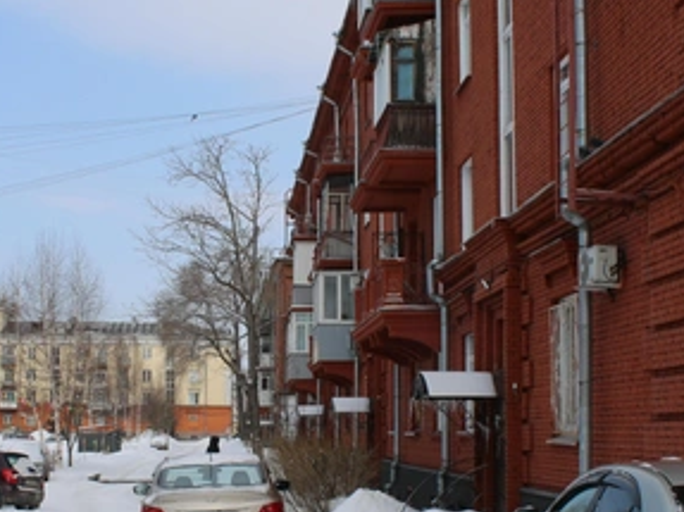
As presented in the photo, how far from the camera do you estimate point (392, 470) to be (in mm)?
28107

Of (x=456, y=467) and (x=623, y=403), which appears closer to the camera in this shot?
(x=623, y=403)

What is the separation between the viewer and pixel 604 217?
14.1 metres

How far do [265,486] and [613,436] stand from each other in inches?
152

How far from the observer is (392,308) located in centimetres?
2336

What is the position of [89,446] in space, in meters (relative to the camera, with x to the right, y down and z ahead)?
(-14.91, 11.27, 71.40)

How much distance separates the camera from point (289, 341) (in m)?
50.9

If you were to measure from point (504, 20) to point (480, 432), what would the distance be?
6.49 metres

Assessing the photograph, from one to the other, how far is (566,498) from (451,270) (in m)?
14.1

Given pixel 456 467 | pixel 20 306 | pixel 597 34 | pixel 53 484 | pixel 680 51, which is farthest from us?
pixel 20 306

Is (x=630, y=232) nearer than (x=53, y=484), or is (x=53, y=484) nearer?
(x=630, y=232)

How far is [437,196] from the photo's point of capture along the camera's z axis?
76.5ft

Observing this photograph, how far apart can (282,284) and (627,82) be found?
2001 inches

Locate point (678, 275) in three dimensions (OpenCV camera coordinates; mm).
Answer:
(3095, 186, 11736)

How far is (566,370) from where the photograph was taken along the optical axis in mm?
16150

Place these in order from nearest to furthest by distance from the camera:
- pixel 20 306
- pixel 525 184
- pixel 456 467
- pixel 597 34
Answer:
pixel 597 34 → pixel 525 184 → pixel 456 467 → pixel 20 306

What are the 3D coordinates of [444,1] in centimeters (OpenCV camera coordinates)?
(187, -471, 2329)

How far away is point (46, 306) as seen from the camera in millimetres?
54416

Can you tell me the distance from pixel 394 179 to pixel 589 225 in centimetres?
1040

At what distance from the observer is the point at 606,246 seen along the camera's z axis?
13.4 metres

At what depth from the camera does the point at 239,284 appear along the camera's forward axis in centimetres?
4721

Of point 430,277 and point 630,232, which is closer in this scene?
point 630,232

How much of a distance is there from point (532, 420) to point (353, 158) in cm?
2043
